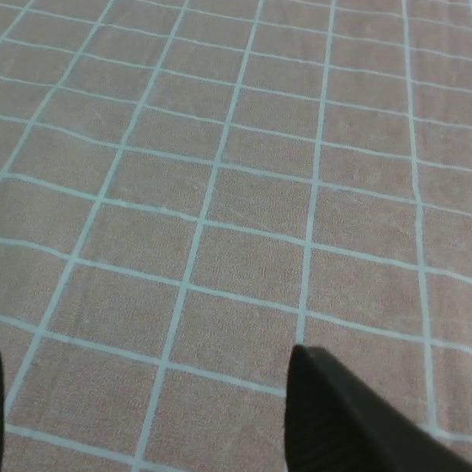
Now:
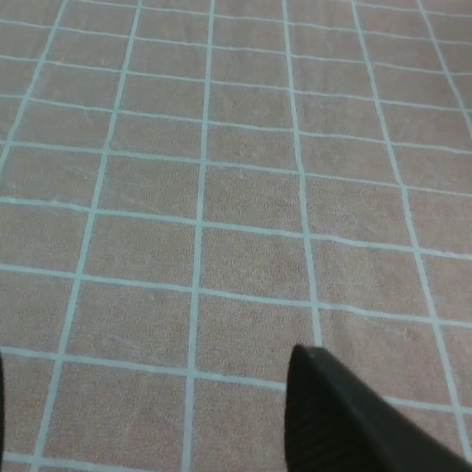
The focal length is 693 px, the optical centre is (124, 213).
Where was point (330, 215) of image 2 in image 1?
[447, 250]
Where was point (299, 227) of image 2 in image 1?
[413, 259]
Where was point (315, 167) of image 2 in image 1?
[433, 199]
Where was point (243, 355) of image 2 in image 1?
hidden
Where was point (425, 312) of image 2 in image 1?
out of view
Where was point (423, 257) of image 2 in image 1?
out of view
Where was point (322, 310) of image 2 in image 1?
[435, 348]
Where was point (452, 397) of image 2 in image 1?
out of view
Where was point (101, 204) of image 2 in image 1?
[209, 216]
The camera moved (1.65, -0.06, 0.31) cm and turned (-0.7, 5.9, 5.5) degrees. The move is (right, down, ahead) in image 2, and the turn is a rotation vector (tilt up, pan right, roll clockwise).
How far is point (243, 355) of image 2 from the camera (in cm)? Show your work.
In image 1: hidden, so can't triangulate
Estimated depth ≈ 25.9 cm
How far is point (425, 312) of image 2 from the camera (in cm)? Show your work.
In image 1: out of view, so can't triangulate
Estimated depth ≈ 28.2 cm
